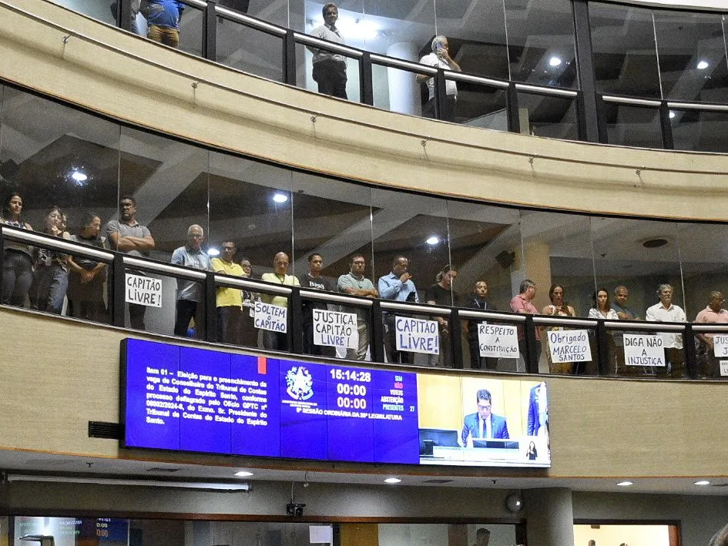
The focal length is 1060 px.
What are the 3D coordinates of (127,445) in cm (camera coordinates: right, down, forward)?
(-218, 159, 966)

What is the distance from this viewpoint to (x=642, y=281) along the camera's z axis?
1533cm

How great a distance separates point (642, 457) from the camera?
517 inches

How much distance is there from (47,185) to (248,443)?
3615 mm

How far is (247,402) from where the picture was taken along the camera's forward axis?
10.7 meters

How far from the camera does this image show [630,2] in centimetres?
1610

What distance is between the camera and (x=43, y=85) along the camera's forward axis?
10531 mm

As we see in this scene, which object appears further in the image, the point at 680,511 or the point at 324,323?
the point at 680,511

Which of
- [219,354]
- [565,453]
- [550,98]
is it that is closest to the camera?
[219,354]

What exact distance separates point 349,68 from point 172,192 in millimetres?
3116

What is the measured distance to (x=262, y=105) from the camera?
12.4m

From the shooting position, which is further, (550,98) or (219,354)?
(550,98)

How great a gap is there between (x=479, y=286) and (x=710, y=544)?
1091 cm

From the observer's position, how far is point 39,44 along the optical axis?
414 inches

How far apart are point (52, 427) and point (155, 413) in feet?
3.38

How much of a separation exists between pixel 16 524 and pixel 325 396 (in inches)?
133

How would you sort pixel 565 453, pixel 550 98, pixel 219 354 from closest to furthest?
1. pixel 219 354
2. pixel 565 453
3. pixel 550 98

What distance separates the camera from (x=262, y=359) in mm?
10893

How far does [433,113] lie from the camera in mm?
14353

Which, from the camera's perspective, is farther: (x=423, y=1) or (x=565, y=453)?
(x=423, y=1)

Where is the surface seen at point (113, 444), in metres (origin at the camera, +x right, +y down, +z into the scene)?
(-2.31, 1.59, 9.70)

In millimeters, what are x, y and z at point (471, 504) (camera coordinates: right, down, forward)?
(1408, 3041, 13918)

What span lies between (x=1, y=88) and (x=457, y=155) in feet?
19.6
